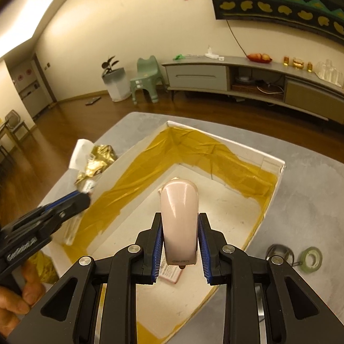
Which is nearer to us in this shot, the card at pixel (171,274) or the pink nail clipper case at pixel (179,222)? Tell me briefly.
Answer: It's the pink nail clipper case.
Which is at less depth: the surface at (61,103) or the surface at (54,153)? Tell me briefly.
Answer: That's the surface at (54,153).
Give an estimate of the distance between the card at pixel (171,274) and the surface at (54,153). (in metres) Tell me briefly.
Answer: That's roughly 2.08 meters.
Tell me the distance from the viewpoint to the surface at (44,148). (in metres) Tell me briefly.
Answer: It's about 1.86 meters away.
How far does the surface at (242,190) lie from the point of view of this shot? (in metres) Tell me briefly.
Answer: Maybe 0.28 meters.
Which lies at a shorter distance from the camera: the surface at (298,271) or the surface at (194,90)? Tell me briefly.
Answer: Going with the surface at (298,271).
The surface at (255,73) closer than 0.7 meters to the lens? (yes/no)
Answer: no
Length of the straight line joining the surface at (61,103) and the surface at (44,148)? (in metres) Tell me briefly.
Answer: I'd say 2.75 meters.
